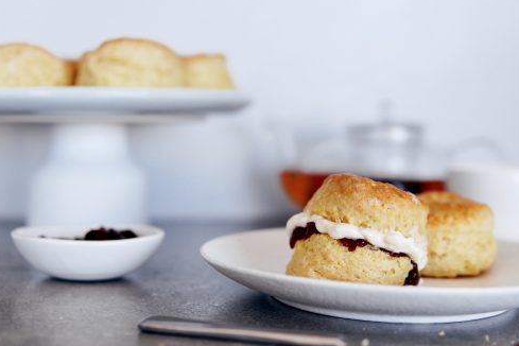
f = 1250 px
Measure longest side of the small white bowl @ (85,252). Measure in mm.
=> 82 mm
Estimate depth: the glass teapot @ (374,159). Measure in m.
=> 1.018 m
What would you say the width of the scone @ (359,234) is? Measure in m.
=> 0.073 m
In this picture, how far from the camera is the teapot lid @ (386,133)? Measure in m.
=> 1.014 m
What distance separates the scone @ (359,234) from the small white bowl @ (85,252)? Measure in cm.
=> 17.5 cm
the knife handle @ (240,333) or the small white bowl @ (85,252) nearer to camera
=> The knife handle
